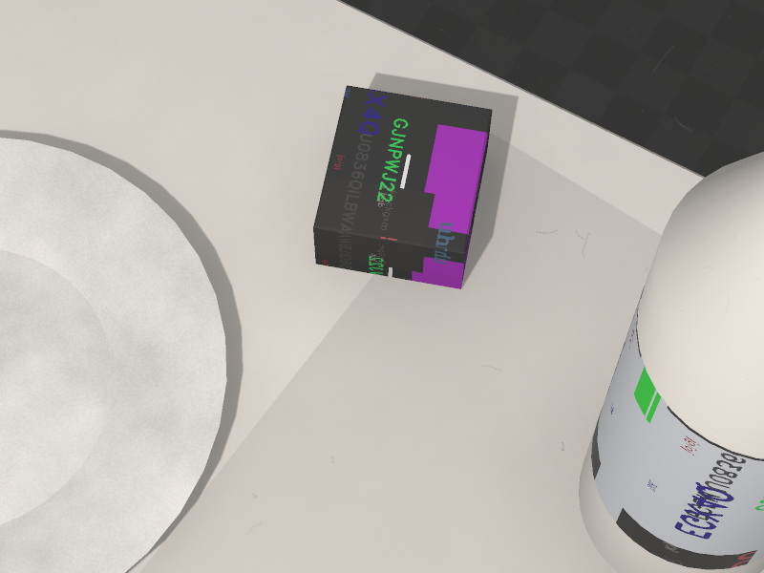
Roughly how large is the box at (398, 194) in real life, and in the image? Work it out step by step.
True size ≈ 6.9 cm
Edges: (385, 275), (416, 97)
Apparent size = sqrt((416 - 385)^2 + (275 - 97)^2) = 181 px
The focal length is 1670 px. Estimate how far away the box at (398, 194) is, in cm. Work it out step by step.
Distance from the camera = focal length * true size / apparent size = 1670 * 6.9 / 181 = 63.7 cm
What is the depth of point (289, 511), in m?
0.606
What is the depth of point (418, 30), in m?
1.499
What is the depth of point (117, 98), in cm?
67.9
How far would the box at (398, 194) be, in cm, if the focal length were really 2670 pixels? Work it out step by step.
Distance from the camera = focal length * true size / apparent size = 2670 * 6.9 / 181 = 101.8 cm
